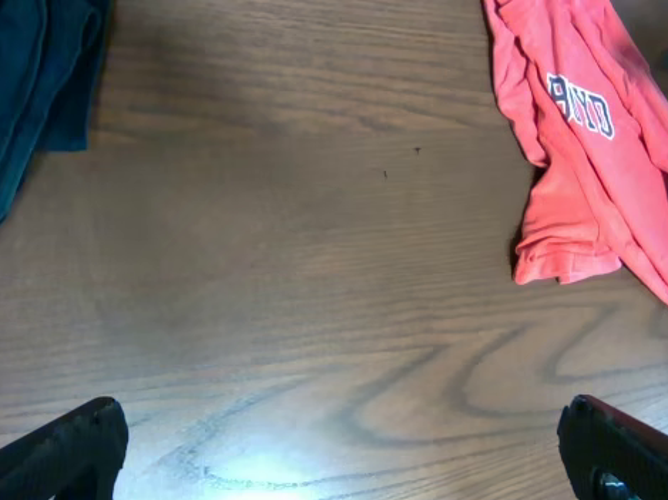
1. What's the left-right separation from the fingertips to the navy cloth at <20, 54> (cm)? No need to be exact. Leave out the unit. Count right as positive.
-17
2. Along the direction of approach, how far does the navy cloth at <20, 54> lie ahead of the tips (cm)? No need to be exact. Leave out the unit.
20
